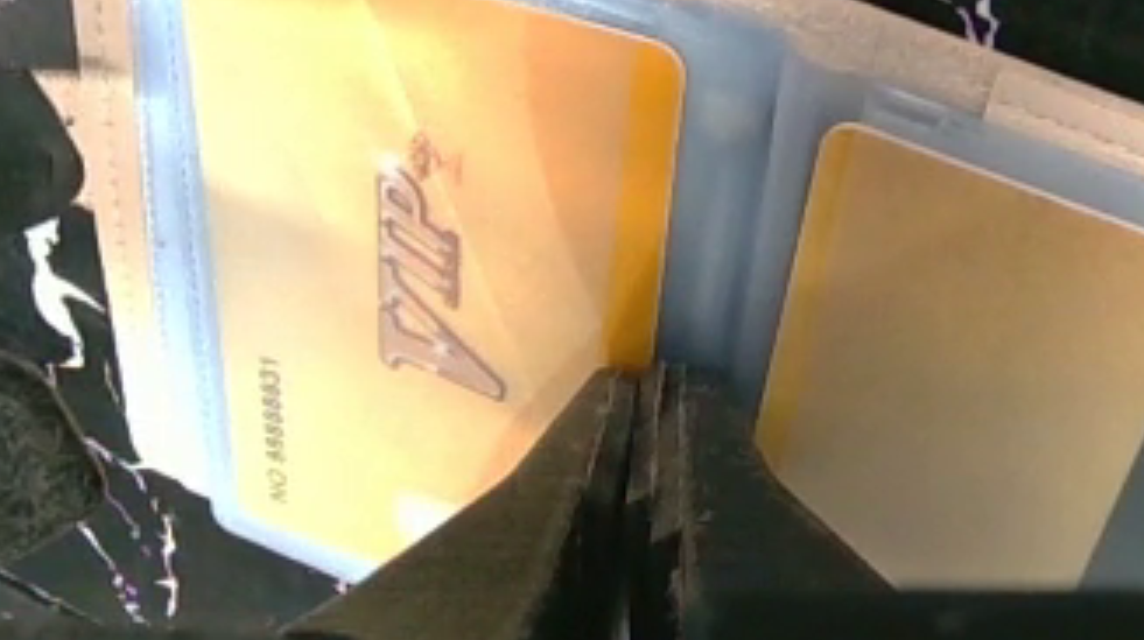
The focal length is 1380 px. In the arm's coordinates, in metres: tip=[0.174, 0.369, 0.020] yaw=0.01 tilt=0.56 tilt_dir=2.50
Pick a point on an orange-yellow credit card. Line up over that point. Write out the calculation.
Orange-yellow credit card: at (439, 162)
Where the gripper would land: (645, 387)
Gap right in the image ≈ -0.025 m
Gap up in the image ≈ 0.022 m
Image right, in the arm's axes = (cos(yaw), sin(yaw)) = (cos(0.01), sin(0.01)) = (1.000, 0.010)
Image up, in the arm's axes = (-sin(yaw), cos(yaw)) = (-0.010, 1.000)
Move = gap right × image right + gap up × image up = -0.025 × (1.000, 0.010) + 0.022 × (-0.010, 1.000) = (-0.025, 0.022) m
Goal = tip + move = (0.174, 0.369) + (-0.025, 0.022) = (0.149, 0.391) m
Length of the move = √((-0.025)² + 0.022²) = 0.033 m
Lined up already (within 0.02 m)? 0.033 ≥ 0.02, so no
